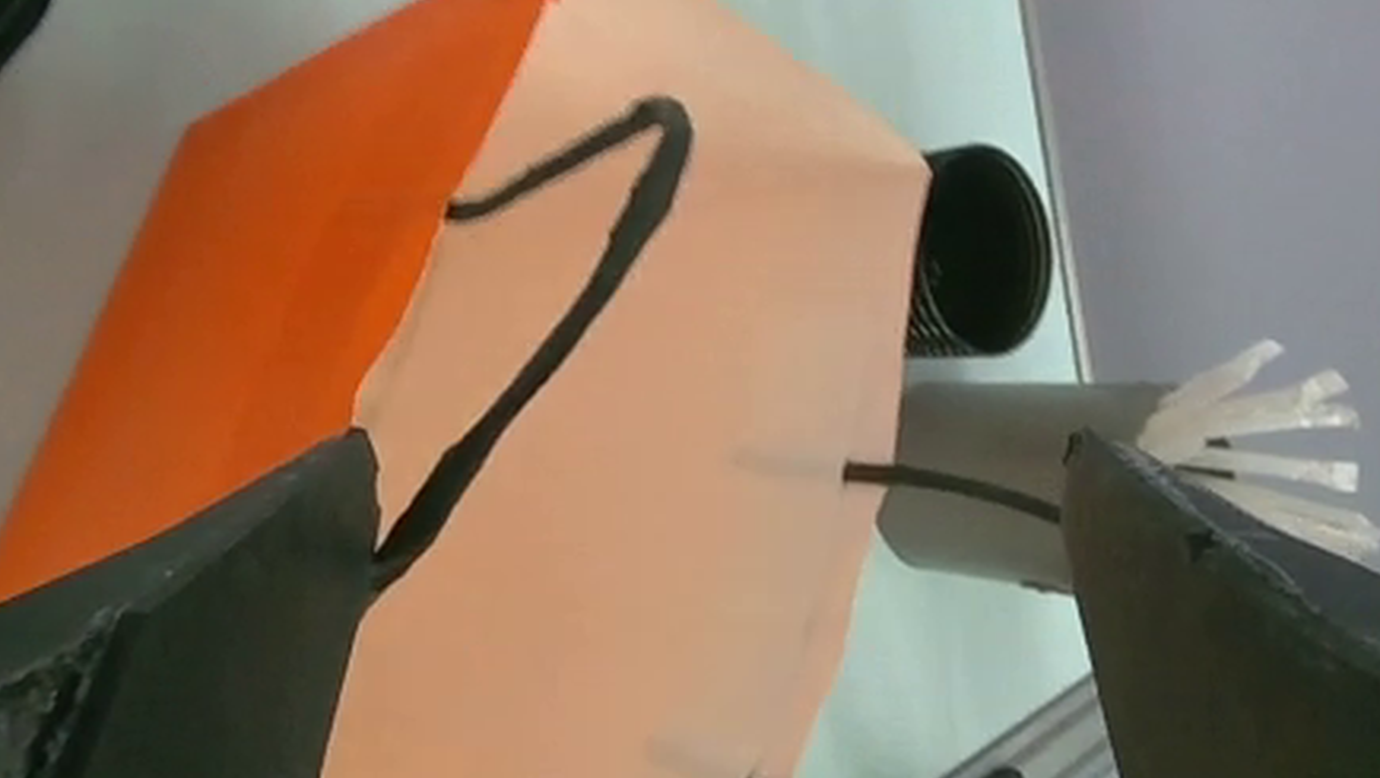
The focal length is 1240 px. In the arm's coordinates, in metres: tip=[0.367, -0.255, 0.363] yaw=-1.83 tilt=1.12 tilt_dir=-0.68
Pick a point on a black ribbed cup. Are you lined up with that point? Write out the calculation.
Black ribbed cup: pixel (988, 242)
Going straight down, the gripper lands at: (184, 427)
Offset right in the image ~ 0.353 m
Offset up in the image ~ 0.077 m
Image right, in the arm's axes = (cos(yaw), sin(yaw)) = (cos(-1.83), sin(-1.83)) = (-0.256, -0.967)
Image up, in the arm's axes = (-sin(yaw), cos(yaw)) = (0.967, -0.256)
Move = offset right * image right + offset up * image up = 0.353 * (-0.256, -0.967) + 0.077 * (0.967, -0.256) = (-0.016, -0.361) m
Target = tip + move = (0.367, -0.255) + (-0.016, -0.361) = (0.351, -0.616) m
Length of the move = sqrt((-0.016)**2 + (-0.361)**2) = 0.361 m
Lined up (within 0.02 m)? 0.361 >= 0.02, so no
